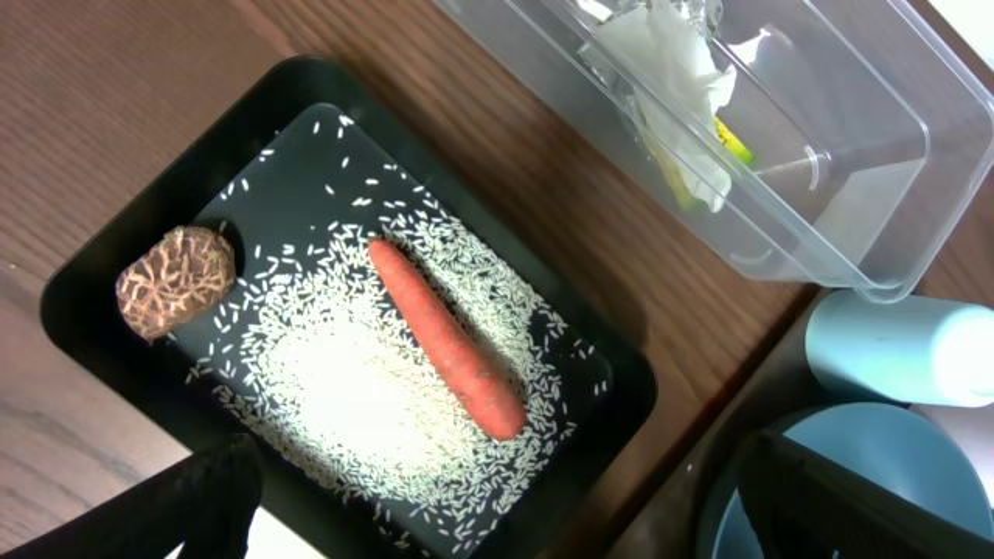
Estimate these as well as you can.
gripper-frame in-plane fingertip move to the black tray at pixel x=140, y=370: left by 188 mm, down by 85 mm
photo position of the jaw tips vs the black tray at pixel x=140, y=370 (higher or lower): lower
